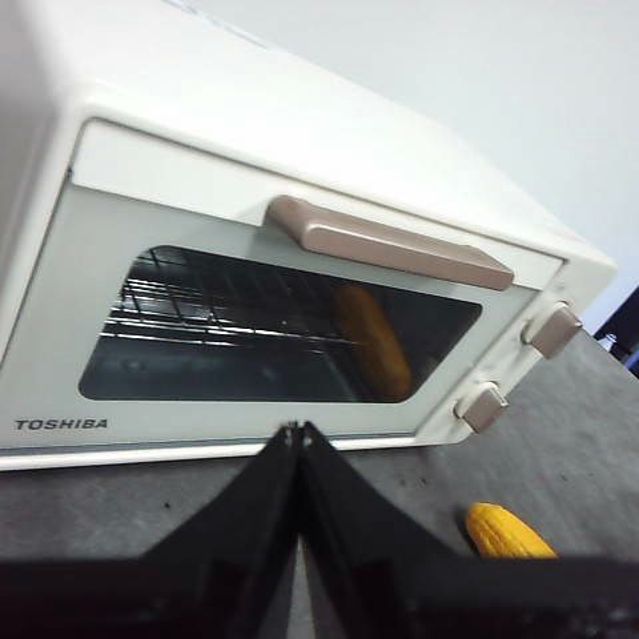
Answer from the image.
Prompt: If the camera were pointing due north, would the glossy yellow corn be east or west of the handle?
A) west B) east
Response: B) east

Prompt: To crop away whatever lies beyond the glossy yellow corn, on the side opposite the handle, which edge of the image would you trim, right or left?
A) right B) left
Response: A) right

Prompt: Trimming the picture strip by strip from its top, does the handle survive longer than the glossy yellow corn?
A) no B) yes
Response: A) no

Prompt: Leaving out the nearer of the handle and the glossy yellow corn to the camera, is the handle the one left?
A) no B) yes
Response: A) no

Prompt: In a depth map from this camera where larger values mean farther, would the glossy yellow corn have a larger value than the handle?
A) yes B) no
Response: A) yes

